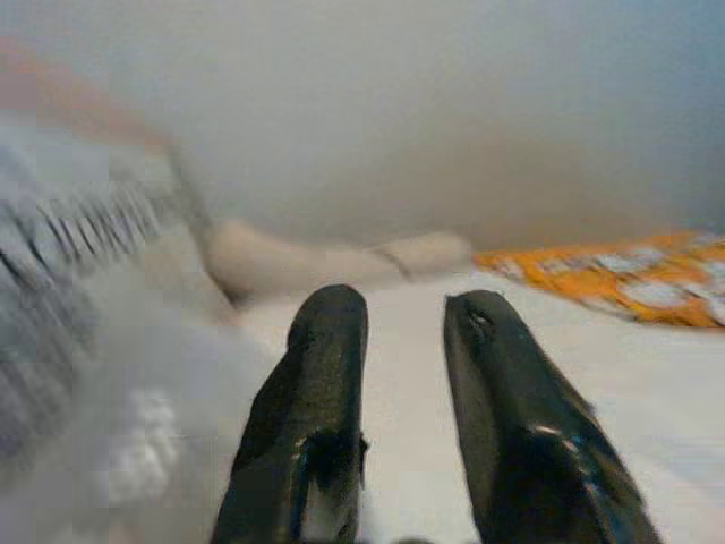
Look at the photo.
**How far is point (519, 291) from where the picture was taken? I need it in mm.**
Maybe 1103mm.

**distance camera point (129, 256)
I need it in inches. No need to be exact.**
Estimated at 21in.

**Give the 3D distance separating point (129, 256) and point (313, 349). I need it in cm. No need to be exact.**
Estimated: 54cm.

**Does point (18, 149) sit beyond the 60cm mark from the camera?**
No

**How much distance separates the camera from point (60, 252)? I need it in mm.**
Looks like 375mm.

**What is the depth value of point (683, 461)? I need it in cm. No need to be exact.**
Maybe 48cm.

